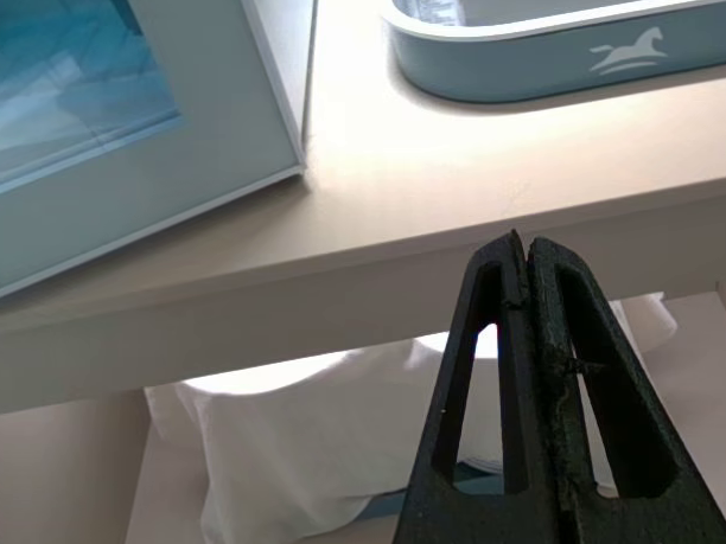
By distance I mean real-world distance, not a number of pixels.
Judging from the image, how far is point [524, 177] from point [229, 469]? A rough figure will do.
~19 inches

From this vantage point, how far off is point [702, 226]? A rough figure will do.
~19 inches

In the actual world, point [74, 333] is how far from point [702, 226]? A rough figure will do.
~17 inches

please estimate depth for point [132, 173]
A rough figure will do.
~21 inches

what is distance of point [229, 469] to the camera
A rough figure will do.
~32 inches

